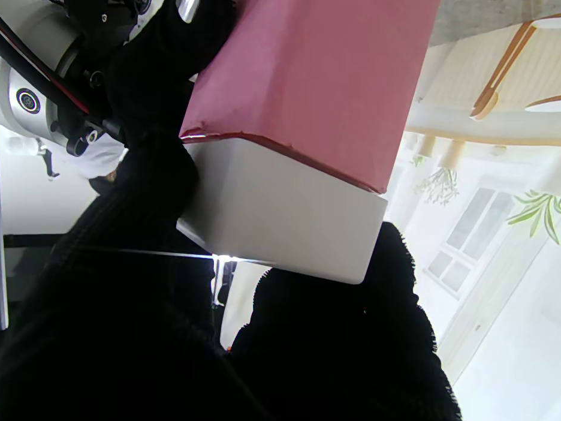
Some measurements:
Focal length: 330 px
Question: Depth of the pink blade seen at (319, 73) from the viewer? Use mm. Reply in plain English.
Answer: The pink blade seen at (319, 73) lies at roughly 89 mm from the camera.

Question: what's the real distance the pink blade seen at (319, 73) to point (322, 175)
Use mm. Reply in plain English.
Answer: distance from the pink blade seen at (319, 73) to point (322, 175) is roughly 27 mm

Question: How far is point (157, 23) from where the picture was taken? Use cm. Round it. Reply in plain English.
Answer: Point (157, 23) appears at a camera distance of 10 cm.

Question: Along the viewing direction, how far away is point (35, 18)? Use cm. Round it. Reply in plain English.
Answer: Point (35, 18) is at a depth of 16 cm.

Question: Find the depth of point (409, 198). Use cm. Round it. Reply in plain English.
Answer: The range from the camera to point (409, 198) is 64 cm.

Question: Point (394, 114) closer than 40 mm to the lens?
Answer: no

